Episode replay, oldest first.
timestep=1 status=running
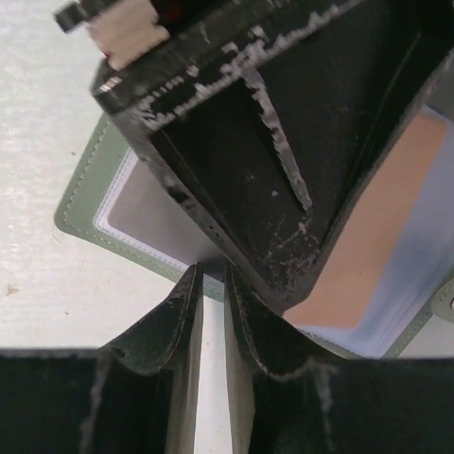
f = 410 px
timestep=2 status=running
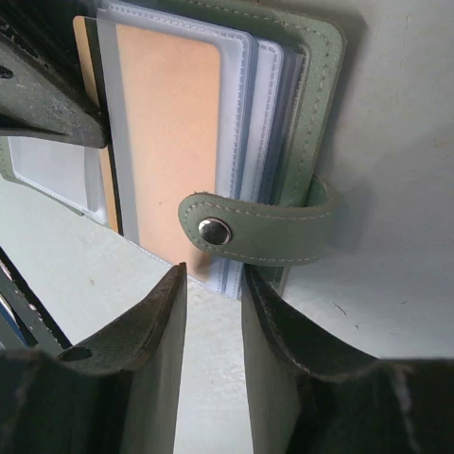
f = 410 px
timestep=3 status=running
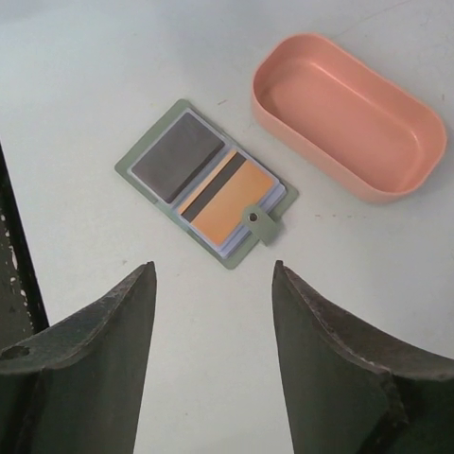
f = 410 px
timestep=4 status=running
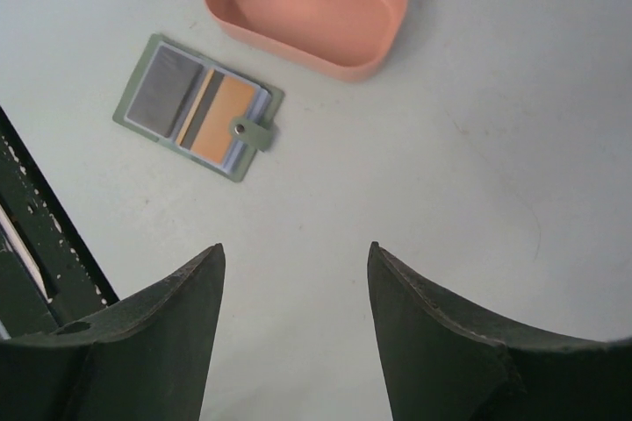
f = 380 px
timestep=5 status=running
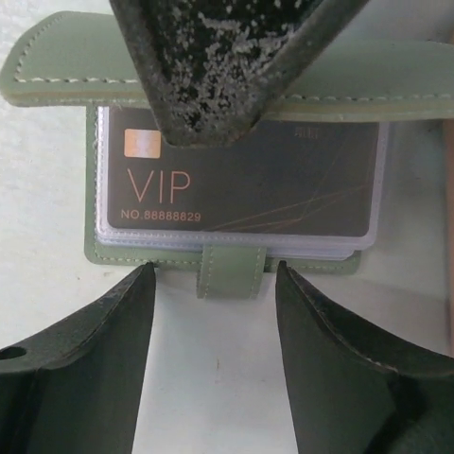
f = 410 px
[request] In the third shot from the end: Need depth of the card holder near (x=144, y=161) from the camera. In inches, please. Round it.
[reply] 16 in
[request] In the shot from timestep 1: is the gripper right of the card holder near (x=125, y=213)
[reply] yes
